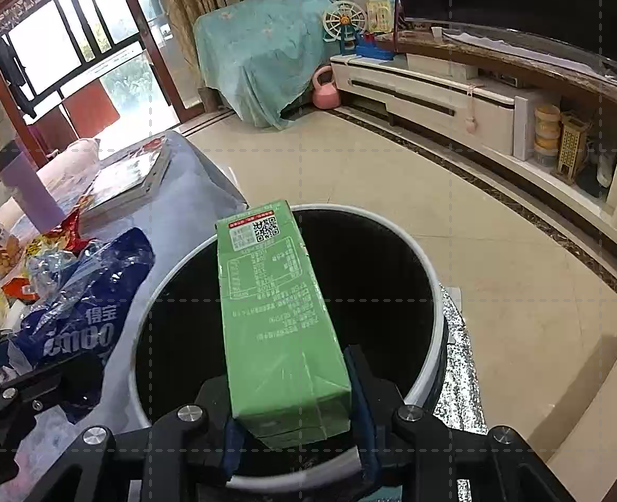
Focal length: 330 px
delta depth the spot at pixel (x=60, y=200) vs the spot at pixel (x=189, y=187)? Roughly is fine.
How much farther the spot at pixel (x=60, y=200) is than the spot at pixel (x=189, y=187) from the camera: 0.19 m.
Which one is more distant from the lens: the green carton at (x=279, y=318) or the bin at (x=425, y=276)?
Comparing the green carton at (x=279, y=318) with the bin at (x=425, y=276), the object at greater depth is the bin.
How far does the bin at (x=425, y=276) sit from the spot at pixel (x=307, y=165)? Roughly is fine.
The spot at pixel (x=307, y=165) and the bin at (x=425, y=276) sit about 1.29 m from each other.
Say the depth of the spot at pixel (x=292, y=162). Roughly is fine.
The image puts the spot at pixel (x=292, y=162) at a depth of 1.46 m.
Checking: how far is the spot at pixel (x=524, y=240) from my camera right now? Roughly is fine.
The image puts the spot at pixel (x=524, y=240) at a depth of 0.80 m.
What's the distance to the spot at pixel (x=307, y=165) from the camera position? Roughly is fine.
The estimated depth of the spot at pixel (x=307, y=165) from the camera is 1.40 m.
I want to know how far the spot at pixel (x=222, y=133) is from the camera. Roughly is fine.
The scene depth at the spot at pixel (x=222, y=133) is 1.98 m.
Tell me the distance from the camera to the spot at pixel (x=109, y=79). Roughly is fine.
The camera is separated from the spot at pixel (x=109, y=79) by 2.83 m.
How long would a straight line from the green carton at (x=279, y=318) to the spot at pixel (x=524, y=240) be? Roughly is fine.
The estimated distance from the spot at pixel (x=524, y=240) to the green carton at (x=279, y=318) is 0.95 m.
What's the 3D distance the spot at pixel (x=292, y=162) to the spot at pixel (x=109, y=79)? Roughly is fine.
The 3D distance between the spot at pixel (x=292, y=162) and the spot at pixel (x=109, y=79) comes to 3.04 m.
